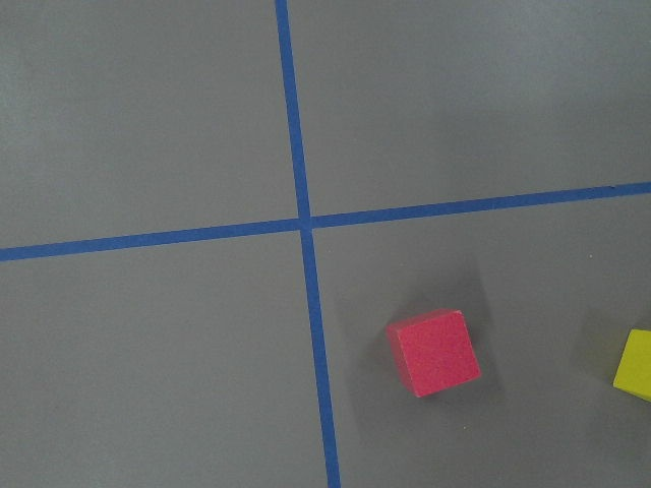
The depth of point (x=46, y=38) is 0.392 m.
The estimated depth of point (x=145, y=351) from the camera is 0.373 m.
The distance between the lens and point (x=337, y=193) is 0.394 m.
The range from the camera to point (x=491, y=450) is 0.381 m.
Point (x=522, y=277) sits 0.396 m from the camera.
